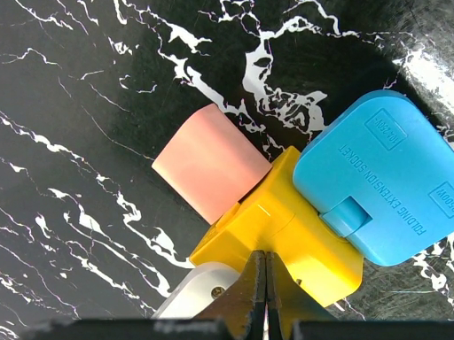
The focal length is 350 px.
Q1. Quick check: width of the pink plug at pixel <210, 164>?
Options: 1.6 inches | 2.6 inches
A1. 1.6 inches

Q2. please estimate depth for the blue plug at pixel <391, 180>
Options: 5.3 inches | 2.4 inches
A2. 5.3 inches

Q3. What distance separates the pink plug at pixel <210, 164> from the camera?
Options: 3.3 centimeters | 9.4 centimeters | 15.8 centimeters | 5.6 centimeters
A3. 15.8 centimeters

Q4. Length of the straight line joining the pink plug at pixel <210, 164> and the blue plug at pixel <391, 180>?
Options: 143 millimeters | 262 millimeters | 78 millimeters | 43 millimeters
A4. 78 millimeters

